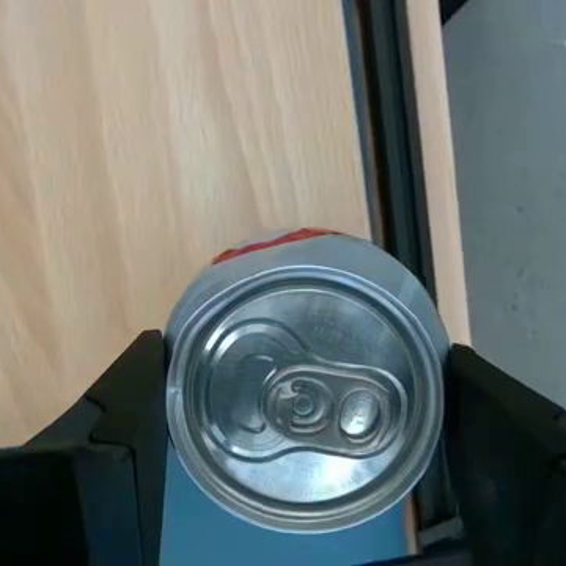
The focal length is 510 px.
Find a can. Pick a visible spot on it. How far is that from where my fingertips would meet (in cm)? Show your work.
Where the fingertips would meet: at (315, 372), depth: about 10.9 cm
Can: at (305, 338), depth: about 9.4 cm
Forward = object depth - fingertip depth = 9.4 - 10.9 = -1.5 cm
Right of the fingertips: about -0.3 cm
Down from the fingertips: about -0.9 cm
Distance = sqrt(forward^2 + right^2 + down^2) = sqrt((-1.5)^2 + (-0.3)^2 + (-0.9)^2) = 1.8 cm
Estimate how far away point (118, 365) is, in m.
0.087
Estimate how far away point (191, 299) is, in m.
0.099
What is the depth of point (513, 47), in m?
1.180
